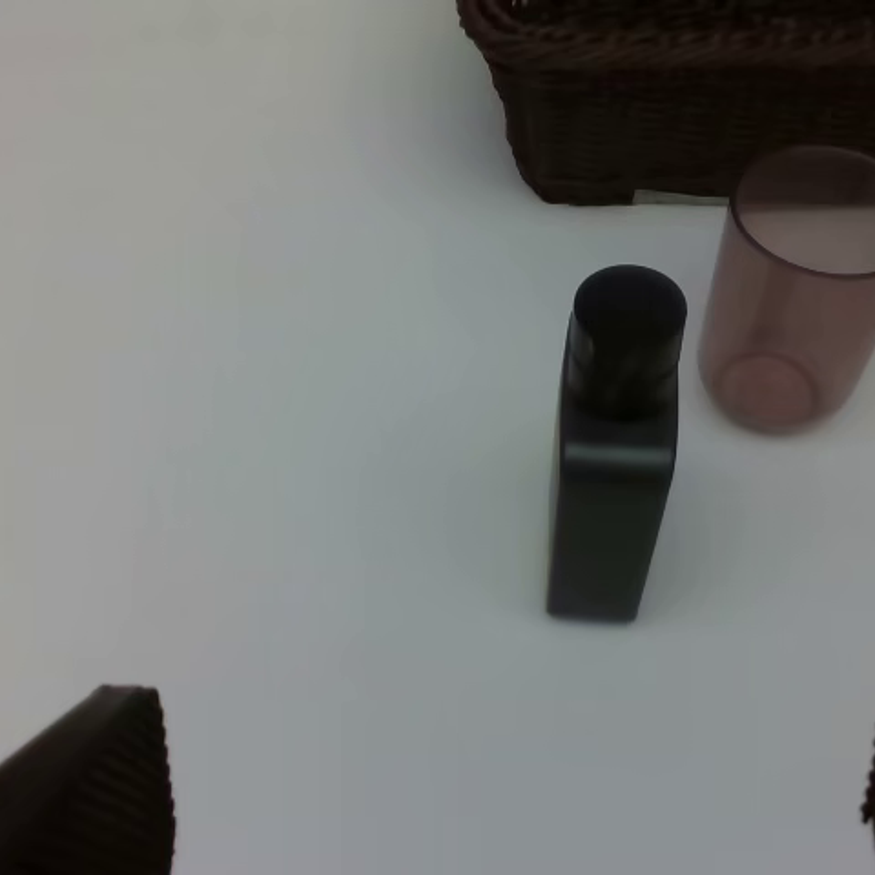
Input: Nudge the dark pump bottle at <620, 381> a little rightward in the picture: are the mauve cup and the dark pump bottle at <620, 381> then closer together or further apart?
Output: closer together
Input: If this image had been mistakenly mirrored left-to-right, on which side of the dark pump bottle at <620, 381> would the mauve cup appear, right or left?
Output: left
